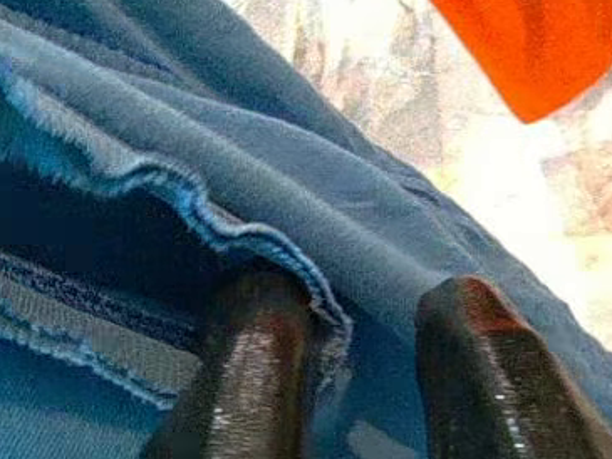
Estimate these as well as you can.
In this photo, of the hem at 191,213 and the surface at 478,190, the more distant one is the surface at 478,190.
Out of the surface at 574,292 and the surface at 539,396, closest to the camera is the surface at 539,396.
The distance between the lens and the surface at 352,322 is 10 centimetres.
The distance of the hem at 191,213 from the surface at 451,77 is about 105 centimetres.
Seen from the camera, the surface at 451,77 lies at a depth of 109 centimetres.
